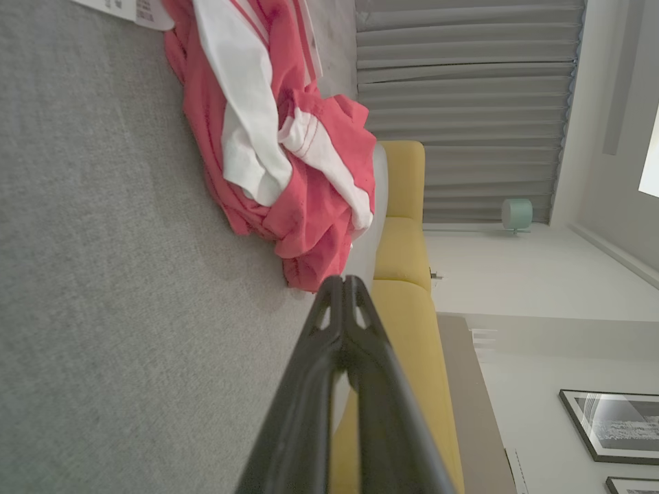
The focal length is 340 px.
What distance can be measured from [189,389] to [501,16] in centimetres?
403.1

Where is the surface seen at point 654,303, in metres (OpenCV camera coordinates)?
(2.068, 0.356, 1.960)

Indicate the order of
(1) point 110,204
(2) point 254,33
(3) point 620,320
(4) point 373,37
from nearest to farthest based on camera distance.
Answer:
(1) point 110,204, (2) point 254,33, (3) point 620,320, (4) point 373,37

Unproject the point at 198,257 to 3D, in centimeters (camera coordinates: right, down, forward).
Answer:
(-7.1, 0.6, 18.3)

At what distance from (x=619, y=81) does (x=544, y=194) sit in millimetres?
1188

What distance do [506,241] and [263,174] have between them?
3484 millimetres

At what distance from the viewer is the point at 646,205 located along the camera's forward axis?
250.8 centimetres

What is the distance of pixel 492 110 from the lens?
3364mm

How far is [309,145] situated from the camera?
0.19 m

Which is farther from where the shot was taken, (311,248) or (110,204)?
(311,248)

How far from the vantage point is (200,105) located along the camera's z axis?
0.532 feet

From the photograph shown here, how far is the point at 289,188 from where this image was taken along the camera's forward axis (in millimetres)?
187

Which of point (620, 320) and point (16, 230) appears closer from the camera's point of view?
point (16, 230)

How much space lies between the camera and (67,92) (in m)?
0.12

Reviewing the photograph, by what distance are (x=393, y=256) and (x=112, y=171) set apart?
6.521 ft

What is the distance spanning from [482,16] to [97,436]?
13.228 ft

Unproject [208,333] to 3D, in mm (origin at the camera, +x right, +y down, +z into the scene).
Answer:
(-69, 50, 190)

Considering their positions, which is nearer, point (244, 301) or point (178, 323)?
point (178, 323)

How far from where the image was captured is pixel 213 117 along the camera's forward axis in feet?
0.54

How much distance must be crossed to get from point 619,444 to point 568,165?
2.89m

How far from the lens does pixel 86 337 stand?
123 mm

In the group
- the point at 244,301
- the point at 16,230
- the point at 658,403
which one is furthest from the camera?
the point at 658,403

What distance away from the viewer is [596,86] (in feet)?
10.05
